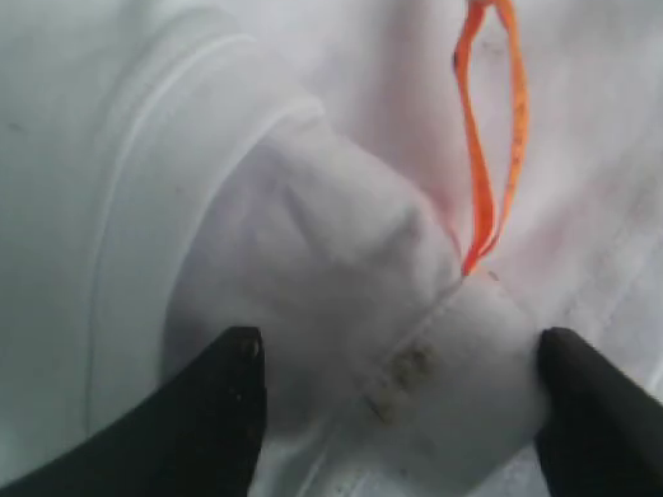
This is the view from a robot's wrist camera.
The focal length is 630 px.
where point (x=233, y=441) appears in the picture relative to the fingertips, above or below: below
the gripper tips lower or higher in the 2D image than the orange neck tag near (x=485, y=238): lower
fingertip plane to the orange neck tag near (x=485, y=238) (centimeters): 2.2
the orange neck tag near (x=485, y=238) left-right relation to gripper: right
